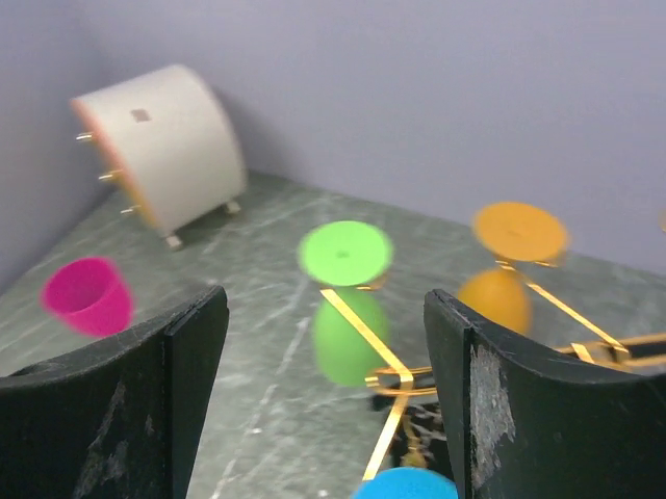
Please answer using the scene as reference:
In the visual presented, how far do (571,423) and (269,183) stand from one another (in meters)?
0.812

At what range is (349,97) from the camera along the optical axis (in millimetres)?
643

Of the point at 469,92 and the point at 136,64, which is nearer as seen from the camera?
the point at 469,92

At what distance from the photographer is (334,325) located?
392 millimetres

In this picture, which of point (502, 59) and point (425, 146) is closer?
point (502, 59)

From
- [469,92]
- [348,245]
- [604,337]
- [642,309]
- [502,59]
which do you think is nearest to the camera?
[604,337]

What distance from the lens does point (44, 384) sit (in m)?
0.061

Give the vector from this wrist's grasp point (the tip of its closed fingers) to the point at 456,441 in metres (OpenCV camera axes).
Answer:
(0.034, 0.036, -0.039)

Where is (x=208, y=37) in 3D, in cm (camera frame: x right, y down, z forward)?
(-21.5, -34.0, 66.1)

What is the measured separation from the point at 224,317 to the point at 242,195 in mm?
690

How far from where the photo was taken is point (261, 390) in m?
0.558

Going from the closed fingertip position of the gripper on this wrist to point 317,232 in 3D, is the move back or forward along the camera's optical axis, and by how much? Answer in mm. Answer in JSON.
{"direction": "forward", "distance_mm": 215}

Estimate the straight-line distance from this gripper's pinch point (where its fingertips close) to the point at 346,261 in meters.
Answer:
0.190

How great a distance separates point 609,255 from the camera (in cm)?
66.5

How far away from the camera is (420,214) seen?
0.756m

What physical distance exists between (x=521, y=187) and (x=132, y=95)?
0.603 meters

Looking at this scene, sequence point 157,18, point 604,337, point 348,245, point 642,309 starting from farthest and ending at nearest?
point 157,18
point 642,309
point 348,245
point 604,337

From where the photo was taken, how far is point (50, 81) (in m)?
0.698

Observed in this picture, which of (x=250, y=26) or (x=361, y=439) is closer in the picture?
(x=361, y=439)

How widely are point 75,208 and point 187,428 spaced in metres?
0.855

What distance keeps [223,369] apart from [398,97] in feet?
1.550

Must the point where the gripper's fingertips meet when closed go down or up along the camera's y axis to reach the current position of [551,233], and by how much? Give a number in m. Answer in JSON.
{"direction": "up", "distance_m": 0.028}

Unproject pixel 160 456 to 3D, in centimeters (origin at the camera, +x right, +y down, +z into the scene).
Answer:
(-4.3, 5.0, 9.6)

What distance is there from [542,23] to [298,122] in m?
0.402

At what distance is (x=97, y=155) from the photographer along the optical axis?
2.686ft

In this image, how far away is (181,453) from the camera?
0.108 m

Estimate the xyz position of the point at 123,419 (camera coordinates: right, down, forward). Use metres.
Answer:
(-0.043, 0.034, 0.080)
